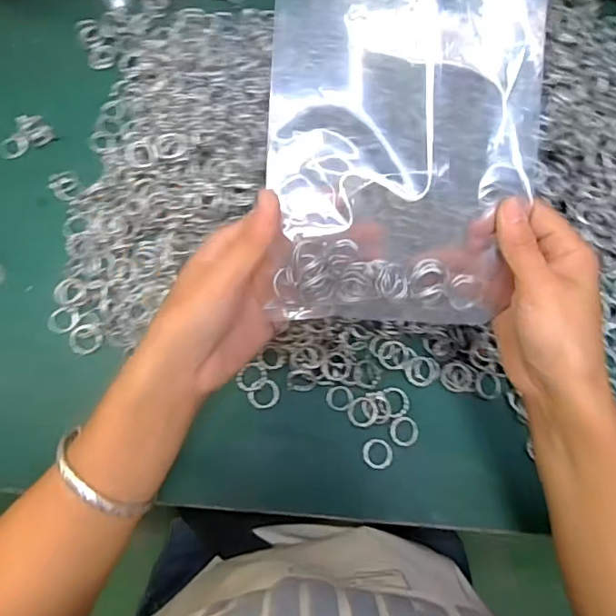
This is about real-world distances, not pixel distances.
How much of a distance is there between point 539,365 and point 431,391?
0.566ft

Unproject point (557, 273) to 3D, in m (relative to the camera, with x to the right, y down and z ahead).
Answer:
(0.131, -0.020, 0.265)

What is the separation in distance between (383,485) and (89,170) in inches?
15.35

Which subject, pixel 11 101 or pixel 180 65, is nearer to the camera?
pixel 180 65

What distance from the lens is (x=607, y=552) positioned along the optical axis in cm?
30.3

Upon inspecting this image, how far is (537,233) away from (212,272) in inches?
6.95

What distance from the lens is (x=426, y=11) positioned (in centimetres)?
25.0

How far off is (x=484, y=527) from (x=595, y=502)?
0.135m

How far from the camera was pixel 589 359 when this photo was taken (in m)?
0.259

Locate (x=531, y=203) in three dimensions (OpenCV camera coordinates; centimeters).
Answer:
(12.4, -5.9, 27.6)

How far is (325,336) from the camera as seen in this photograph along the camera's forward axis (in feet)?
1.416

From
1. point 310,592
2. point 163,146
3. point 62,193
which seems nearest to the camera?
point 310,592

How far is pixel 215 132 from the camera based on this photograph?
1.444 feet

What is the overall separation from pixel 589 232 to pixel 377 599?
0.342 meters

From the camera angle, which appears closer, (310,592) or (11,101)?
(310,592)

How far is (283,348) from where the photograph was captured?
0.441 meters

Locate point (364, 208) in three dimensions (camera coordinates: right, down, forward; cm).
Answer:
(5.1, -9.1, 44.9)

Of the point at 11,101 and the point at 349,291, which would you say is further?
the point at 11,101

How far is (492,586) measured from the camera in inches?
23.08

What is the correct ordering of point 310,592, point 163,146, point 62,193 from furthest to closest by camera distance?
point 62,193
point 163,146
point 310,592

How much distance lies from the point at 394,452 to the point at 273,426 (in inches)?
3.95

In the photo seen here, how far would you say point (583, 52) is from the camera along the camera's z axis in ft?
1.525

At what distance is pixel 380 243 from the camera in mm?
450
